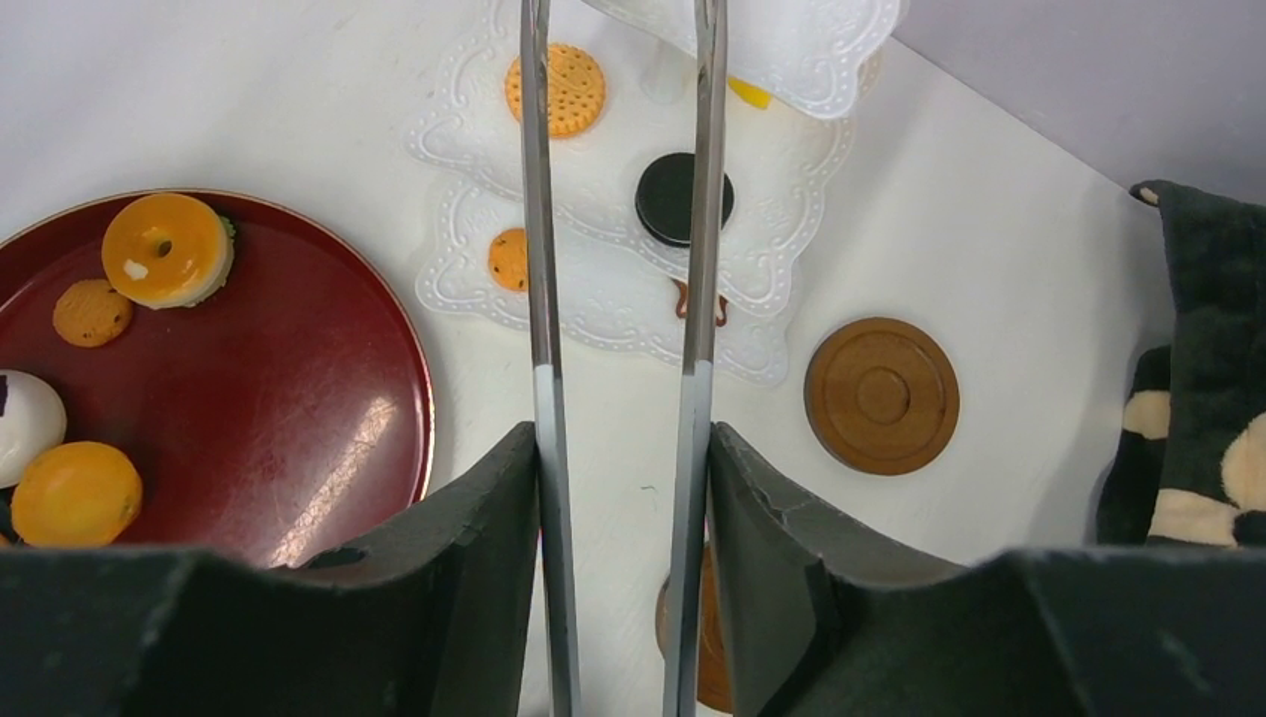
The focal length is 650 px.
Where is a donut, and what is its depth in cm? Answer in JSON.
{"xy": [169, 238], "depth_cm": 38.1}
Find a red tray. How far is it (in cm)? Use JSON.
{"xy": [257, 392], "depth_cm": 40.3}
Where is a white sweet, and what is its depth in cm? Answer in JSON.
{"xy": [33, 411], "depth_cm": 36.1}
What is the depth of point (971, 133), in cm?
49.2
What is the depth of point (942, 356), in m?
0.453
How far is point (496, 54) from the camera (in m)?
0.318
